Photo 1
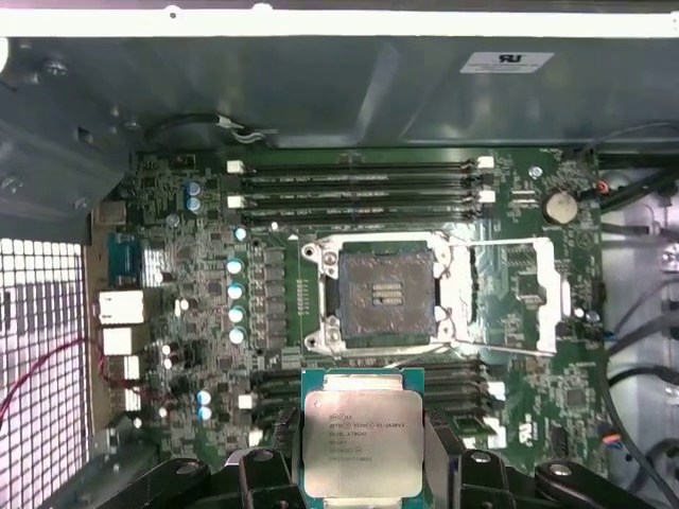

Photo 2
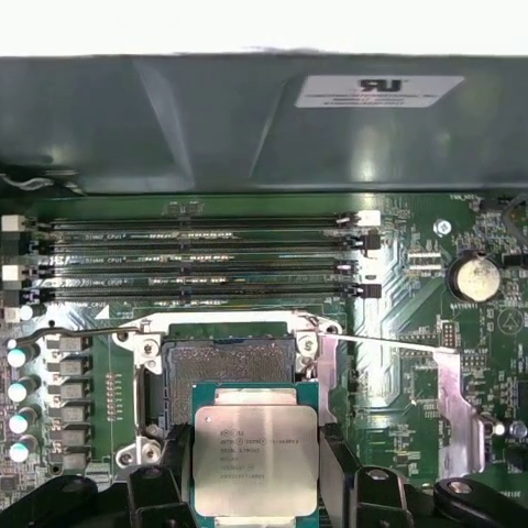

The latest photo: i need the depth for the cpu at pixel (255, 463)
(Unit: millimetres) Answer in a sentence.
The cpu at pixel (255, 463) has a depth from the camera of 148 mm.
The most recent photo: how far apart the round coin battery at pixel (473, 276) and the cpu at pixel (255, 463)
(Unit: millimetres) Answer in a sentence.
As the crow flies, the round coin battery at pixel (473, 276) to the cpu at pixel (255, 463) is 127 mm.
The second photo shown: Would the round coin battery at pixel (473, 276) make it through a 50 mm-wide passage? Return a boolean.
true
